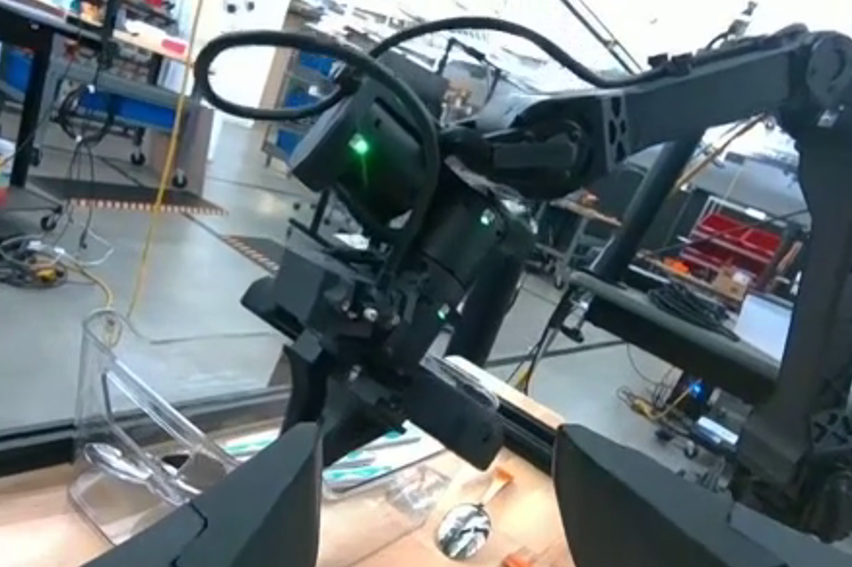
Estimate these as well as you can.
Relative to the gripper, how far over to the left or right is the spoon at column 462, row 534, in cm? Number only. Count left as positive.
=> -4.7
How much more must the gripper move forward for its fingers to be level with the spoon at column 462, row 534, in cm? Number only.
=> 29.4
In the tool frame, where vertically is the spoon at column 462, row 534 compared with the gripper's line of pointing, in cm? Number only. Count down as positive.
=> 24.1
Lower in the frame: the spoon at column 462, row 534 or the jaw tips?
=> the spoon at column 462, row 534
